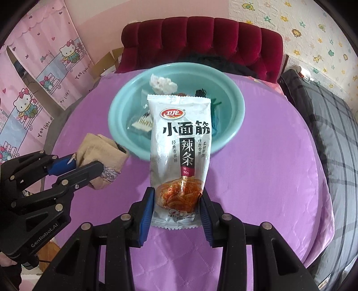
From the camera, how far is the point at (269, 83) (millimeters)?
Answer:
371 mm
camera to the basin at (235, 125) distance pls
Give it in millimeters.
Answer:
190 mm
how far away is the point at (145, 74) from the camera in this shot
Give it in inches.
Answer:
11.3 in
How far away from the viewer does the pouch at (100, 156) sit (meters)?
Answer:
0.118 m
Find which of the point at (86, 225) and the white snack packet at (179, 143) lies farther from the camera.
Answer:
the white snack packet at (179, 143)
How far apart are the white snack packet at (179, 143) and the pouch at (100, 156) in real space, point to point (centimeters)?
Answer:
7.6 cm
